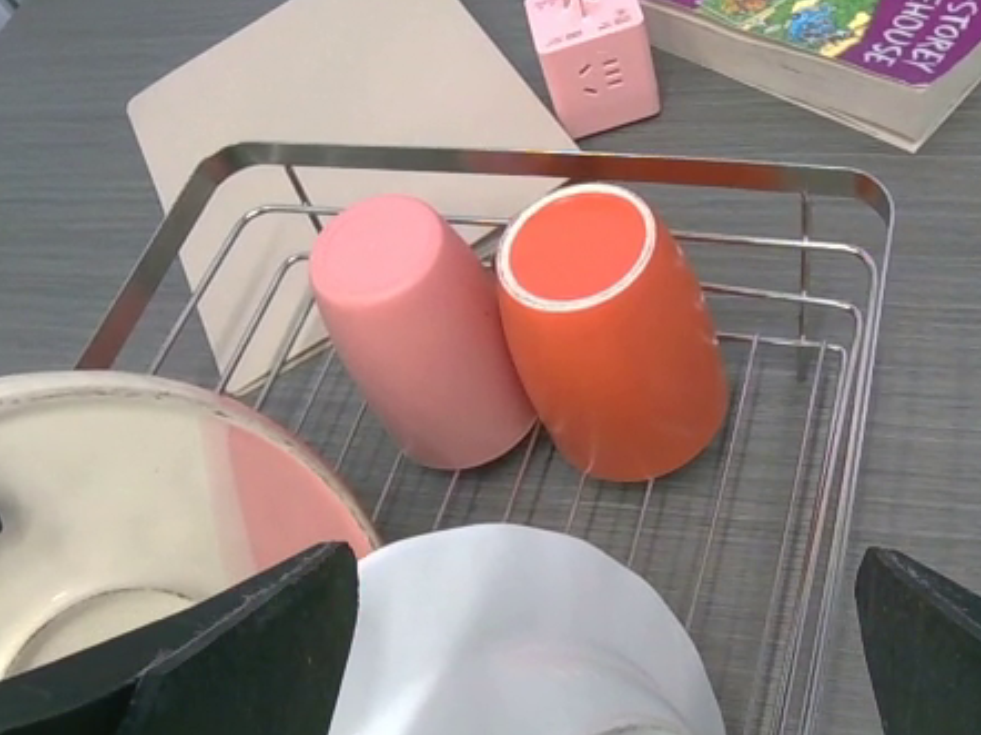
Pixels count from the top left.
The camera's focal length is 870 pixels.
- A person stands across from the camera looking straight at it. To that person, is the purple book on the right or left side of the pink cup seen at (405, 296)?
- left
- Filling the blank in 'the pink cup seen at (405, 296) is to the ___ of the purple book', which word makes it true, right or left?
- left
- Using screen coordinates where y increases downward, is the dy needed to move a cursor from the orange cup seen at (607, 323) to the purple book positive or negative?
- negative
- Of the two sideways gaps around the white plate seen at (143, 491), is the gap to the left border the larger one?
- no
- Suppose the image is a map with north at the top. Is the pink cup seen at (405, 296) north of the purple book?
- no
